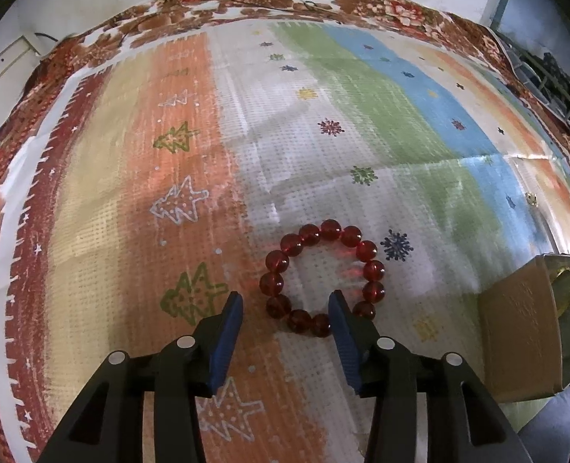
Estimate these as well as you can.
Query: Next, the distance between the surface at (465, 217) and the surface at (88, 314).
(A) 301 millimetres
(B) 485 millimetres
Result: (A) 301 millimetres
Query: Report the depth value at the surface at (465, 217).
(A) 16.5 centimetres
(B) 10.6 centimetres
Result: (A) 16.5 centimetres
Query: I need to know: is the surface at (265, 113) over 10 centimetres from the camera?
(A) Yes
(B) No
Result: (A) Yes
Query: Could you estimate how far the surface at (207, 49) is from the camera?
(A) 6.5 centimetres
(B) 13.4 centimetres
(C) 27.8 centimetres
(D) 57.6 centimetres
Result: (C) 27.8 centimetres
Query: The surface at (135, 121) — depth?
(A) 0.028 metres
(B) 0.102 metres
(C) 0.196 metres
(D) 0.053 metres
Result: (C) 0.196 metres
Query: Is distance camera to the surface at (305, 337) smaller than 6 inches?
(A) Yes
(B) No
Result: (A) Yes
